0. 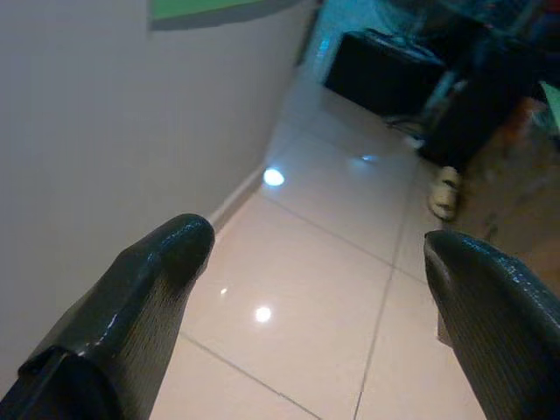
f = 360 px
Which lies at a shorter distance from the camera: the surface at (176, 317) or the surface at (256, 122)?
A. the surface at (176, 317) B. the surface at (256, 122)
A
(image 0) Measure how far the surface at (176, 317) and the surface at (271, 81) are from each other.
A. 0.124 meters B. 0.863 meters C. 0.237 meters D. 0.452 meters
B
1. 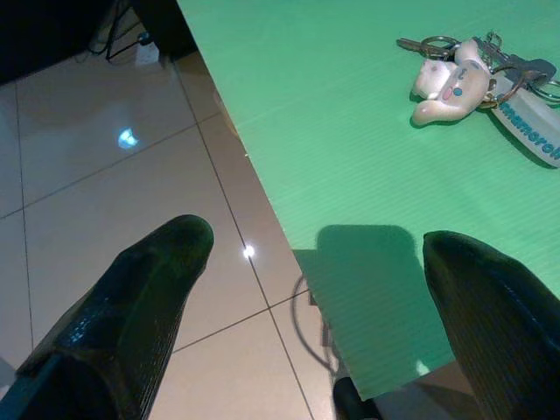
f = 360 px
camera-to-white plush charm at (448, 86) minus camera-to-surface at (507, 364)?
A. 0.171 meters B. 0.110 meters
B
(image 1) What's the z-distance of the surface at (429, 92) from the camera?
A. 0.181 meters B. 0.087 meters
A
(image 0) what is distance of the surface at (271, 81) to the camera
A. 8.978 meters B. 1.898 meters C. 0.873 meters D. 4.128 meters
C
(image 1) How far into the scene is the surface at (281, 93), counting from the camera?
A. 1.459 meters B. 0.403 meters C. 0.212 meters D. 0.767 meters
C
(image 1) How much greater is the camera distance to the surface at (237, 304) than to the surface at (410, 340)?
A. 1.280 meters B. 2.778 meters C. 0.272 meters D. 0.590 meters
D
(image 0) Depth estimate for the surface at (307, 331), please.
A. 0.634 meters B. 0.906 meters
B
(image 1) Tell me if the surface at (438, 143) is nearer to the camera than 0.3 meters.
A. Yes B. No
A
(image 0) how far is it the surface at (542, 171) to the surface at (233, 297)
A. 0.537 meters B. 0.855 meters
B
